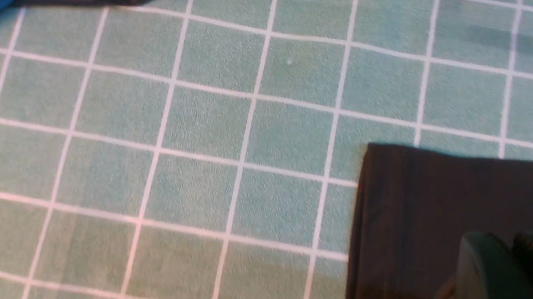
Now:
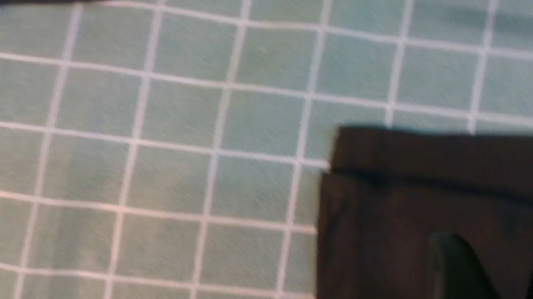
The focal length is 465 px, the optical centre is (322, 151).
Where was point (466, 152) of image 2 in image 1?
[493, 174]
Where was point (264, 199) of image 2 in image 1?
[288, 214]
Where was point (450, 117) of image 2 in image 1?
[478, 139]
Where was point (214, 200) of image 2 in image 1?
[238, 217]
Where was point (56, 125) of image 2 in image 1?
[77, 127]
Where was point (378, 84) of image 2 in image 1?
[406, 103]
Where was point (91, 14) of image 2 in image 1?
[118, 19]
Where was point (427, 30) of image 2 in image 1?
[456, 51]
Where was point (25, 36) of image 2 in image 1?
[50, 38]
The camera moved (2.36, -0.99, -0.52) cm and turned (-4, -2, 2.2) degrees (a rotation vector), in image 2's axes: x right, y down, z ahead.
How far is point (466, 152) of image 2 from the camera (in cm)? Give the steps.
In image 1: (493, 174)
Lens distortion: small
Without the rotation = (493, 174) rotated by (4, 2, -2.2) degrees = (512, 135)
Disparity in x = 512 - 466 = 46 px
Pixels from centre = 512 - 322 = 190 px
Depth = (focal length * move right - pixels from centre * move ahead) / disparity = (465 * 2.36 - 190 * (-0.52)) / 46 = (1097.4 - (-98.8)) / 46 = 1196.2 / 46 = 26.0 cm
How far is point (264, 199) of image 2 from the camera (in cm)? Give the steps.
In image 1: (288, 214)
Lens distortion: small
Without the rotation = (288, 214) rotated by (4, 2, -2.2) degrees = (306, 182)
Disparity in x = 306 - 264 = 42 px
Pixels from centre = 306 - 322 = -16 px
Depth = (focal length * move right - pixels from centre * move ahead) / disparity = (465 * 2.36 - (-16) * (-0.52)) / 42 = (1097.4 - 8.32) / 42 = 1089.08 / 42 = 25.9 cm
